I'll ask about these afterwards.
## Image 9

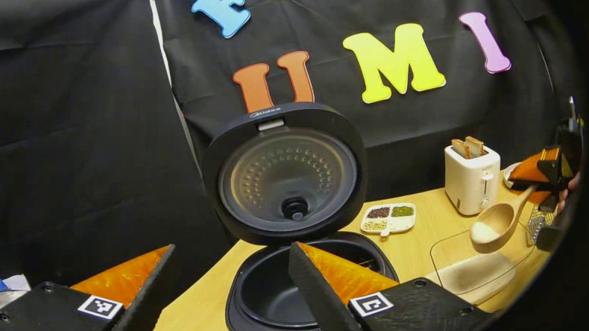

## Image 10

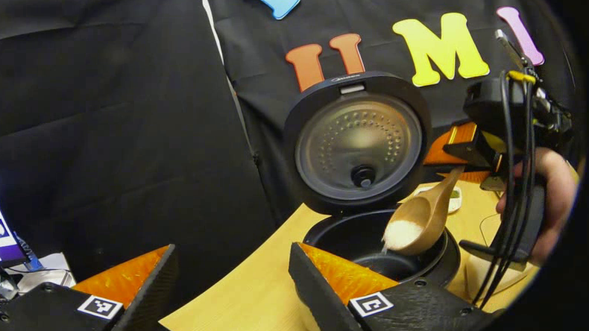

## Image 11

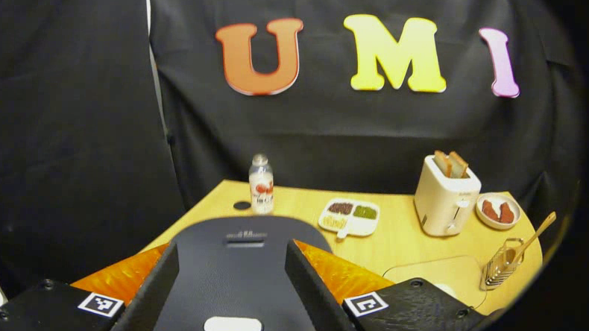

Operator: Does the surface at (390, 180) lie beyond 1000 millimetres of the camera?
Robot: No
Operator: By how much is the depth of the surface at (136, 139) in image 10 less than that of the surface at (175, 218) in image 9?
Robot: 220 millimetres
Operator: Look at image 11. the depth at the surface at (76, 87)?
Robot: About 491 millimetres
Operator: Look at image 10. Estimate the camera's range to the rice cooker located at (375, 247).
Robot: About 392 millimetres
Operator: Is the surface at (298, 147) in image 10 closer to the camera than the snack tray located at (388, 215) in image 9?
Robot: Yes
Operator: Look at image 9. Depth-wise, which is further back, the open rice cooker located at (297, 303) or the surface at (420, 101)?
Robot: The surface at (420, 101)
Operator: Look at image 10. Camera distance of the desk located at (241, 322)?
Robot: About 311 millimetres
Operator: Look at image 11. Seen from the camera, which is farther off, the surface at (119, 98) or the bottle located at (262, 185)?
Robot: The surface at (119, 98)
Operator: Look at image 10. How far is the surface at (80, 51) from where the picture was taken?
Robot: About 454 millimetres
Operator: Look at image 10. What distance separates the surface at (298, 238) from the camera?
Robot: About 587 millimetres
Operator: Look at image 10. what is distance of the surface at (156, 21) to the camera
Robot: About 662 millimetres
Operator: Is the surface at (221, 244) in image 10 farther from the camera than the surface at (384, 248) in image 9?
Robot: Yes
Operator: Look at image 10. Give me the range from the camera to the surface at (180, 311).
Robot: About 334 millimetres
